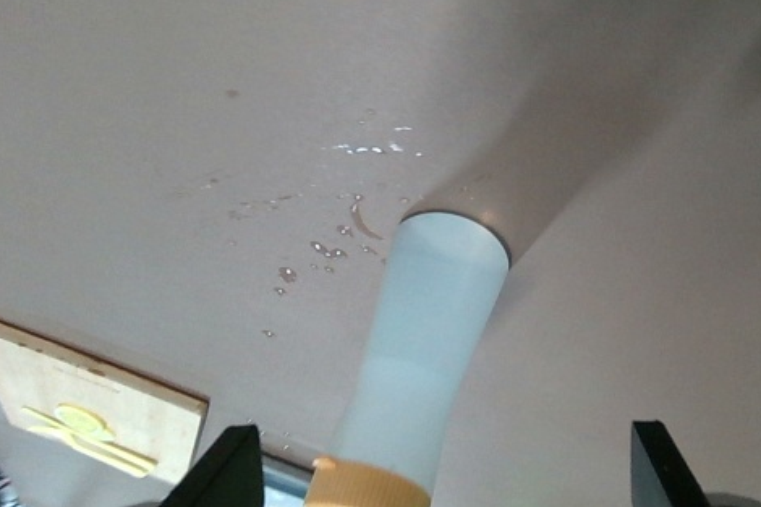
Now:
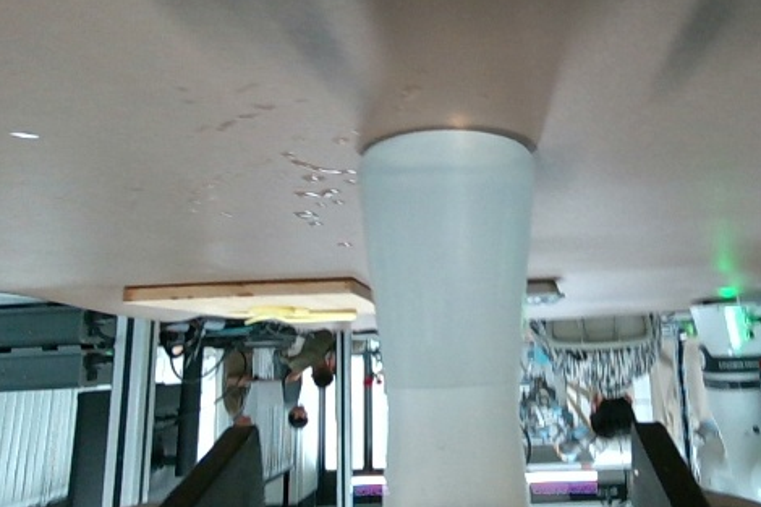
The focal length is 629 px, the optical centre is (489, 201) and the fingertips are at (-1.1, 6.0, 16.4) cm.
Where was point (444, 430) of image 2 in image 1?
[408, 393]
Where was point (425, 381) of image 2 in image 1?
[404, 356]
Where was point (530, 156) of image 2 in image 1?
[505, 271]
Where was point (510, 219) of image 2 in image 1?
[486, 301]
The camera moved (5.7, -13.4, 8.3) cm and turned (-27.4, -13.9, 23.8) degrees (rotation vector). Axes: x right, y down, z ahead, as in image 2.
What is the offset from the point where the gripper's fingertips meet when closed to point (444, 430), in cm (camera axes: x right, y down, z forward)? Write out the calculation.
Same point in image 1: (408, 393)
Lens distortion: small
Without the rotation = (408, 393) rotated by (27.4, 13.9, -23.8) degrees = (580, 77)
Disparity in y = 77 - 430 = -353 px
Pixels from centre = 77 - 201 = -124 px
Depth = (focal length * move down - pixels from centre * move ahead) / disparity = (629 * (-13.4) - (-124) * 8.3) / (-353) = (-8428.6 - (-1029.2)) / (-353) = -7399.4 / (-353) = 21.0 cm
Right of the camera = (x - centre x) * depth / focal length = (444 - 489) * 21.0 / 629 = -1.5 cm
Down from the camera = (y - centre y) * depth / focal length = (430 - 201) * 21.0 / 629 = 7.6 cm
Offset = (right, down, depth) - fingertips = (-1.5, 7.6, 21.0) - (-1.1, 6.0, 16.4) = (-0.4, 1.6, 4.6) cm
Would the fingertips close on that exact spot? no
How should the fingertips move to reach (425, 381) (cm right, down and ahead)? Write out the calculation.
Same point in image 1: (404, 356)
Lens distortion: small
Without the rotation = (404, 356) rotated by (27.4, 13.9, -23.8) degrees = (563, 46)
Disparity in y = 46 - 381 = -335 px
Pixels from centre = 46 - 201 = -155 px
Depth = (focal length * move down - pixels from centre * move ahead) / disparity = (629 * (-13.4) - (-155) * 8.3) / (-335) = (-8428.6 - (-1286.5)) / (-335) = -7142.1 / (-335) = 21.3 cm
Right of the camera = (x - centre x) * depth / focal length = (425 - 489) * 21.3 / 629 = -2.2 cm
Down from the camera = (y - centre y) * depth / focal length = (381 - 201) * 21.3 / 629 = 6.1 cm
Offset = (right, down, depth) - fingertips = (-2.2, 6.1, 21.3) - (-1.1, 6.0, 16.4) = (-1.1, 0.1, 4.9) cm
Would the fingertips close on that exact spot? no
